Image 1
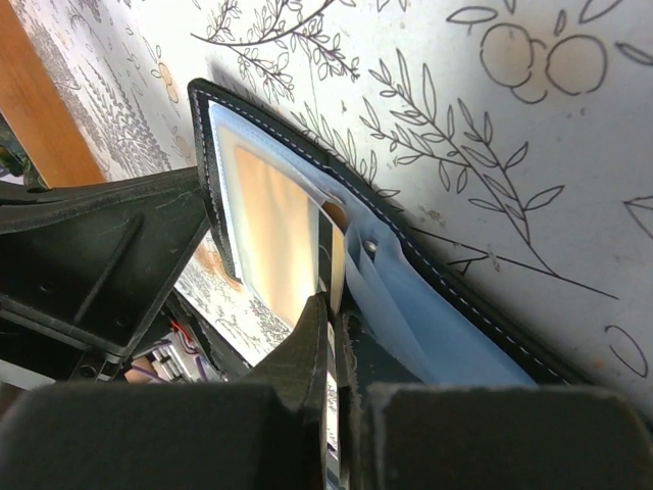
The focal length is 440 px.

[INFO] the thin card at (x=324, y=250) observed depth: 13.2 cm
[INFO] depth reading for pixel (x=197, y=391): 3.4 cm
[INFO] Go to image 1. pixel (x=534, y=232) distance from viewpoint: 7.8 cm
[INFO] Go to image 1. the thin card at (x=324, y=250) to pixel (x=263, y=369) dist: 5.3 cm
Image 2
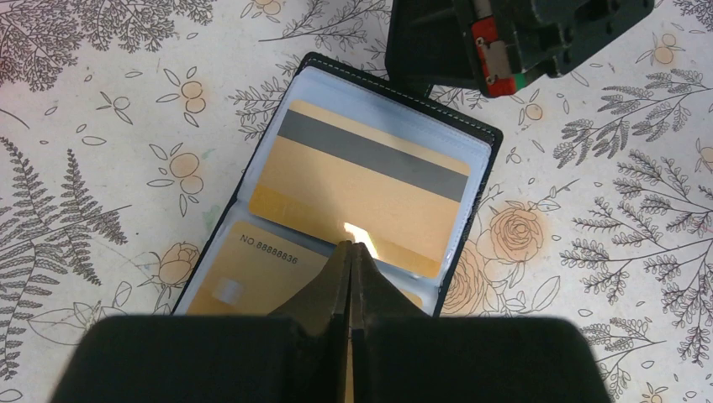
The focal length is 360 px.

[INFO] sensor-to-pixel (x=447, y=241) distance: 15.7 cm
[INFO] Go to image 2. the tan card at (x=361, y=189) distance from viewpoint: 15.5 cm
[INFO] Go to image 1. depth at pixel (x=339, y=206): 11.8 cm
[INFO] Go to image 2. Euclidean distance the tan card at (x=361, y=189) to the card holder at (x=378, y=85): 5.1 cm
